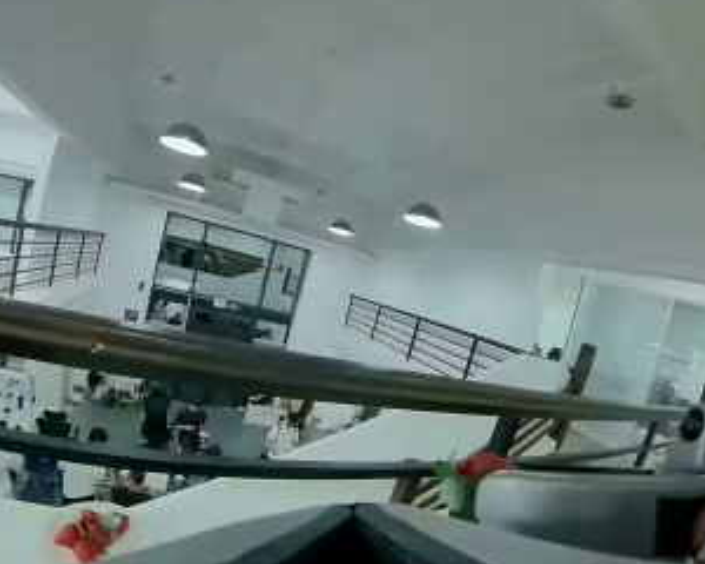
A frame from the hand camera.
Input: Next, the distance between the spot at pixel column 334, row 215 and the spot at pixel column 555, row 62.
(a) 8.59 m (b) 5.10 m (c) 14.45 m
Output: (b)
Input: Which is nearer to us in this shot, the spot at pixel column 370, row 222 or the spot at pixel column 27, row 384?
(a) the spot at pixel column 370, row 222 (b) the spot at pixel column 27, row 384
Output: (b)
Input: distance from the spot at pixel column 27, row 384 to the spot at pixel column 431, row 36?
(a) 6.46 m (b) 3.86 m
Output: (a)
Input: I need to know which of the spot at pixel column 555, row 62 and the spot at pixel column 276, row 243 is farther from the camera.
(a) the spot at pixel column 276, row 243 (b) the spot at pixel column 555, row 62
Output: (a)
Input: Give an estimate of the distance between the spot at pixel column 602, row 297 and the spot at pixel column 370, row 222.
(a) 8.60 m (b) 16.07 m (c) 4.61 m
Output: (c)
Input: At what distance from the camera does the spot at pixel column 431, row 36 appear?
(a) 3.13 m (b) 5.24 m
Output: (a)
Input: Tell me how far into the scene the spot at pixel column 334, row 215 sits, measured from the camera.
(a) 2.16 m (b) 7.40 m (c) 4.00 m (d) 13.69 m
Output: (b)
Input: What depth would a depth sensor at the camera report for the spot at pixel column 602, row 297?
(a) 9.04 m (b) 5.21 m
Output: (b)
